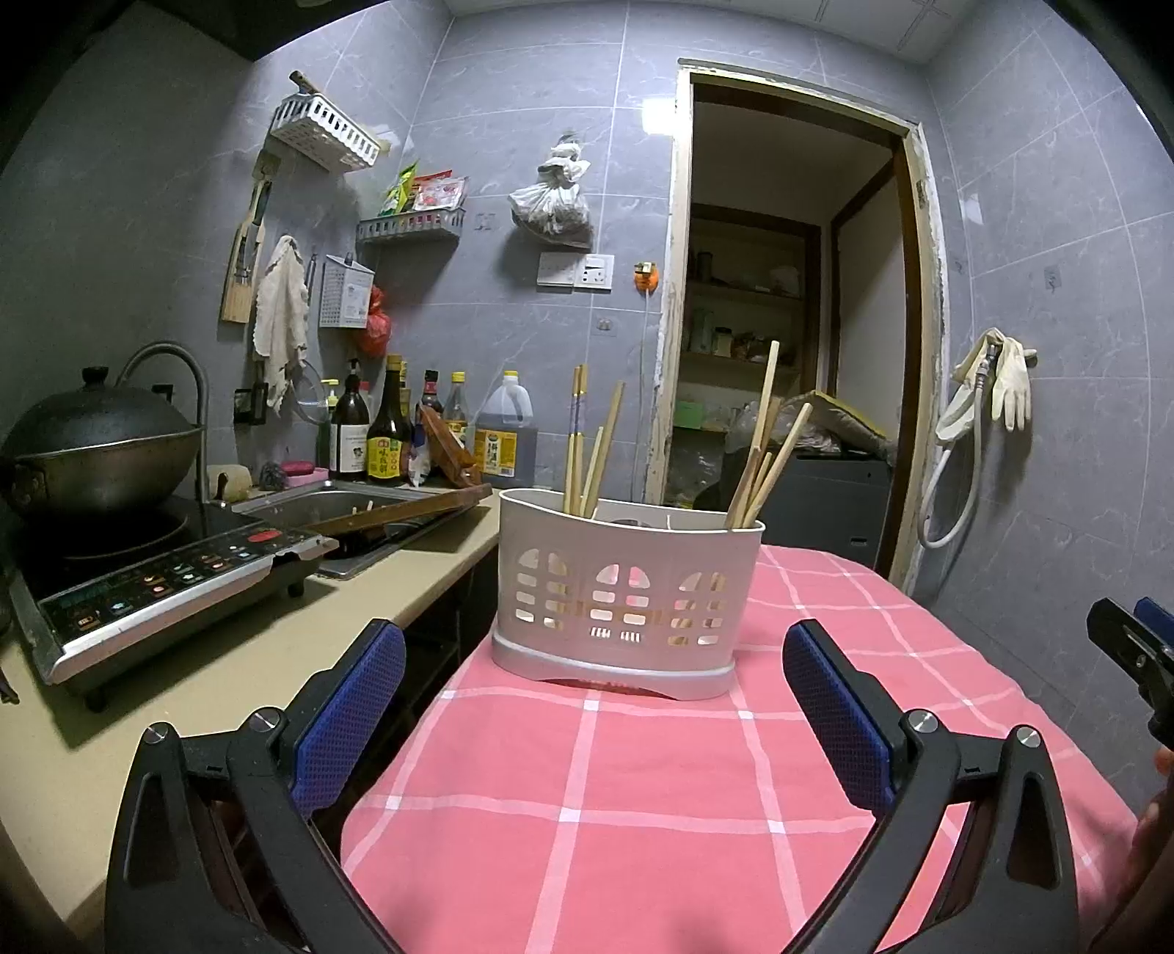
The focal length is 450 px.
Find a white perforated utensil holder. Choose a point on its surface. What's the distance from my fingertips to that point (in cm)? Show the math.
Where the fingertips would meet: pixel (589, 613), depth ≈ 13.1 cm
White perforated utensil holder: pixel (637, 601), depth ≈ 28.8 cm
Forward = object depth - fingertip depth = 28.8 - 13.1 = 15.7 cm
Right of the fingertips ≈ 3.2 cm
Down from the fingertips ≈ 3.4 cm
Total distance = √(forward² + right² + down²) = √(15.7² + 3.2² + 3.4²) = 16.4 cm
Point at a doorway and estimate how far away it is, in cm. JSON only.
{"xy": [817, 253], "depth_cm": 191.3}
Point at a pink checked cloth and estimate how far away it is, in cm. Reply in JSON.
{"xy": [536, 816], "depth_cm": 17.8}
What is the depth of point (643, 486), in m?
1.024
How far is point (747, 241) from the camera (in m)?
2.048
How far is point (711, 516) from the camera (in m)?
0.336
